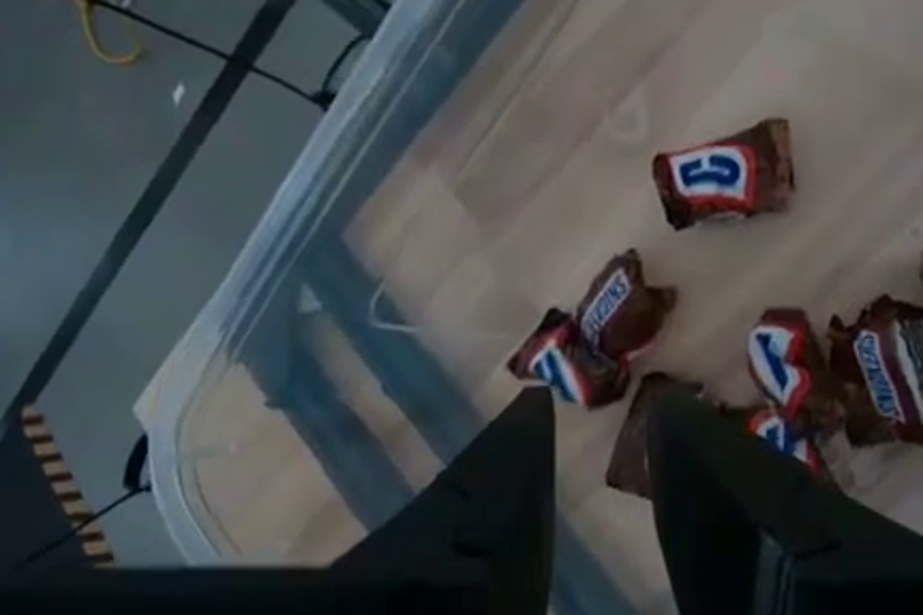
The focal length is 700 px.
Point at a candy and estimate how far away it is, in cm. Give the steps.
Location: (724, 181)
Edges: (658, 193), (791, 160)
Span in pixels = √((791 − 658)² + (193 − 160)²) = 137 px
Physical span ≈ 4.9 cm
Depth = focal length × physical span / span in pixels = 700 × 4.9 / 137 = 25.0 cm
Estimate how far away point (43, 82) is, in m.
1.88
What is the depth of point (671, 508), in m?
0.09
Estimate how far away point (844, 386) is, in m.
0.24
